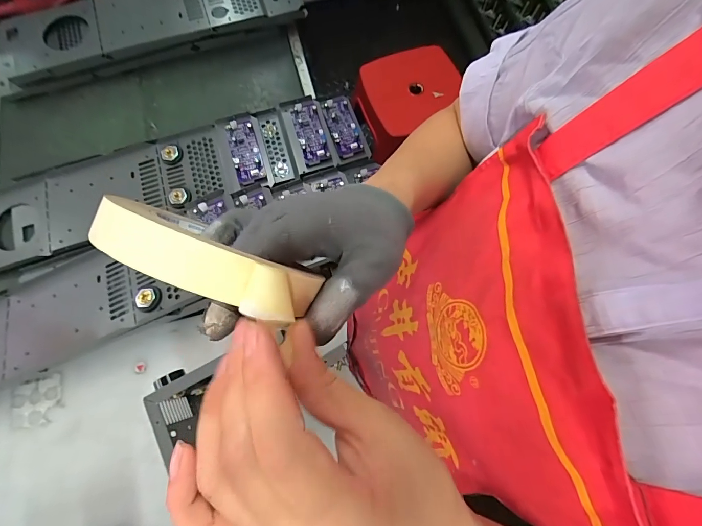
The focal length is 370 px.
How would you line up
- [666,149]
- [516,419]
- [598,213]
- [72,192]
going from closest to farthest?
[666,149], [598,213], [516,419], [72,192]

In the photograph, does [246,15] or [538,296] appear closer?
[538,296]

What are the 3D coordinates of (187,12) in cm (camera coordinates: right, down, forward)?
(-32.2, -49.3, 68.1)

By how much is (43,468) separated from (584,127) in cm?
76.3

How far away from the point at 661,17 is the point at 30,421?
2.703 feet

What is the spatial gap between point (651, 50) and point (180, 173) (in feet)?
2.035

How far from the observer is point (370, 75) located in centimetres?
104.1

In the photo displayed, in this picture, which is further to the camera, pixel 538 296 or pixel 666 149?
pixel 538 296

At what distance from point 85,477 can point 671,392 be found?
2.264 ft

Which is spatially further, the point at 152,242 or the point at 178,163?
the point at 178,163

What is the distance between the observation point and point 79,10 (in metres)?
0.686

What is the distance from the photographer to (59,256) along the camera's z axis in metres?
0.579

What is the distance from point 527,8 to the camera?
1.171m

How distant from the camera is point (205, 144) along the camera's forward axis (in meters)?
0.629

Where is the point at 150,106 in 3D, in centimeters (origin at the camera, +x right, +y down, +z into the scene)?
(-40.5, -31.7, 70.3)

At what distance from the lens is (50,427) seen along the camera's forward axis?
54.8 cm

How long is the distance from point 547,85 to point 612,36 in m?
0.036

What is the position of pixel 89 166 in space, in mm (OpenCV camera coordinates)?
(-468, -174, 623)

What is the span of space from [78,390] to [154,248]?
1.930 feet

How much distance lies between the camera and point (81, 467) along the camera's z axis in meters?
0.537

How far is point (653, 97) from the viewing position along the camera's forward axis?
0.189m

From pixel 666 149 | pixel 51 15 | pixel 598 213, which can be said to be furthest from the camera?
pixel 51 15

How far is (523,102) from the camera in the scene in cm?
23.9
